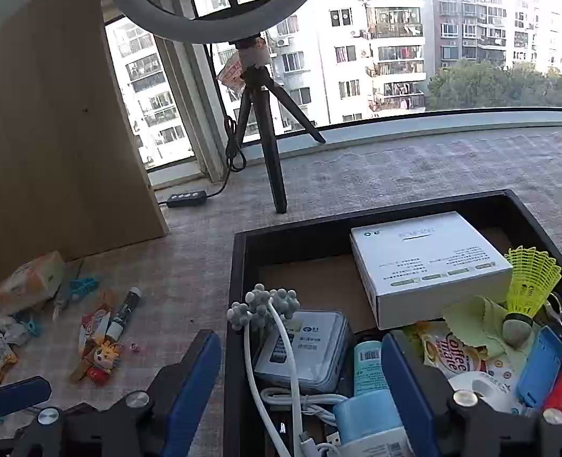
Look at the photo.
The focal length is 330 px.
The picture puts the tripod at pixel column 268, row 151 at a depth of 40.4 cm.
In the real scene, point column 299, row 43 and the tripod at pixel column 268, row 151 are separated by 21.2 cm, point to point.
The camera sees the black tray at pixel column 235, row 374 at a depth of 22.4 cm.
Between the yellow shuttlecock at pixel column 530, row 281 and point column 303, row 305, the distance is 21.3 cm.
